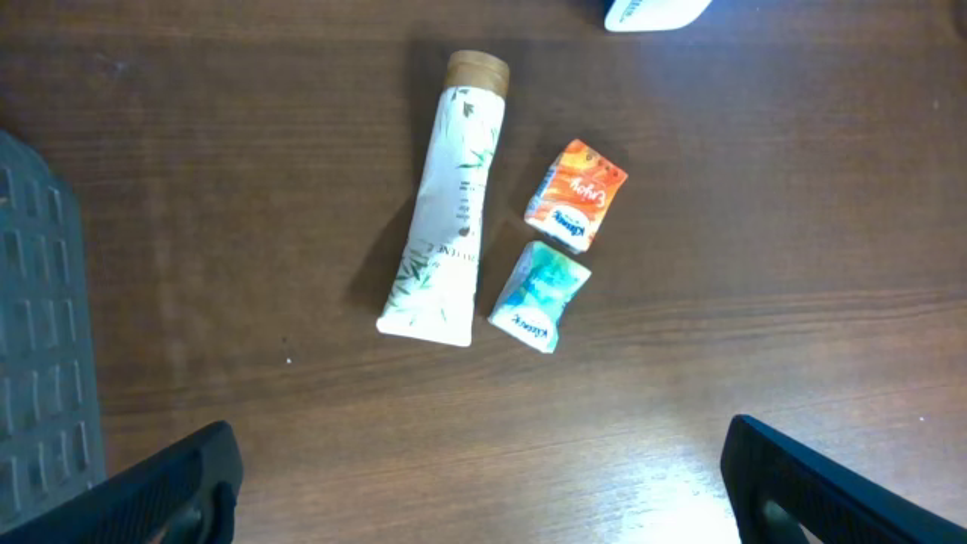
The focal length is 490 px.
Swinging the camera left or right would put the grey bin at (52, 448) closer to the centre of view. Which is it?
left
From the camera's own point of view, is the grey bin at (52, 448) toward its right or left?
left
